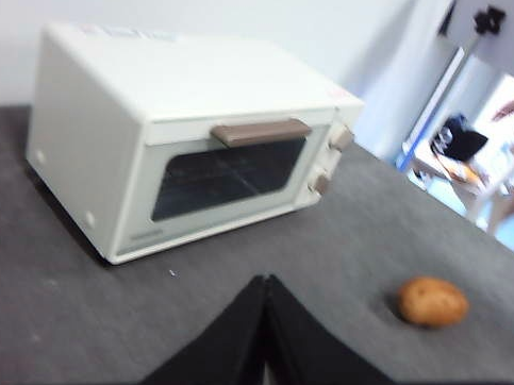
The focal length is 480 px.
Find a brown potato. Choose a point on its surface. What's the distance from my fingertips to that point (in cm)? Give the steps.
Where the fingertips would meet: at (268, 310), depth ~ 12.3 cm
Brown potato: at (430, 300), depth ~ 60.7 cm
Ahead = object depth - fingertip depth = 60.7 - 12.3 = 48.4 cm
Right of the fingertips ~ 20.7 cm
Down from the fingertips ~ 10.4 cm
Distance = sqrt(ahead**2 + right**2 + down**2) = sqrt(48.4**2 + 20.7**2 + 10.4**2) = 53.7 cm
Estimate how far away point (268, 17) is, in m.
1.015
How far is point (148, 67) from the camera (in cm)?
50.7
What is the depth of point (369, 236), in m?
0.778
